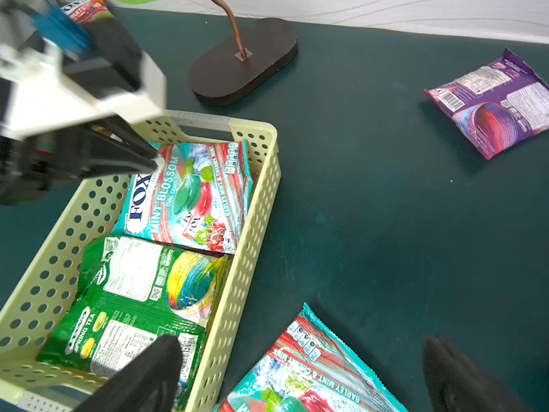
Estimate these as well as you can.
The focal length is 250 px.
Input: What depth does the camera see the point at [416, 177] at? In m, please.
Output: 0.337 m
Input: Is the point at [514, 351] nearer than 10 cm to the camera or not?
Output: no
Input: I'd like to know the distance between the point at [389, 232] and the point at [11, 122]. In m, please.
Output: 0.350 m
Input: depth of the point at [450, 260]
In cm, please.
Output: 28.5 cm
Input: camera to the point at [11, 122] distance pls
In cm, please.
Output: 17.6 cm
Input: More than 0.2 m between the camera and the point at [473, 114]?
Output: yes
